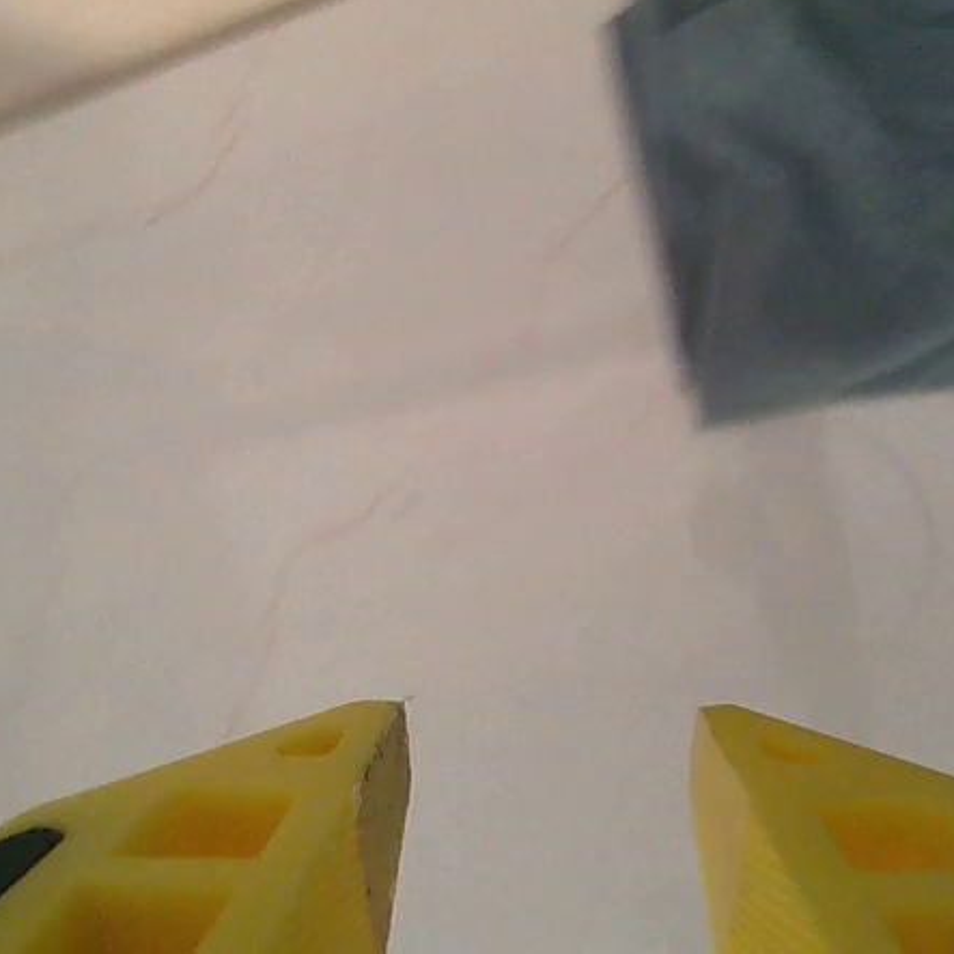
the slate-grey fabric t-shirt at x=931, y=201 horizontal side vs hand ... right
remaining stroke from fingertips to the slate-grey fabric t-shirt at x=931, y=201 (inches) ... 8.4
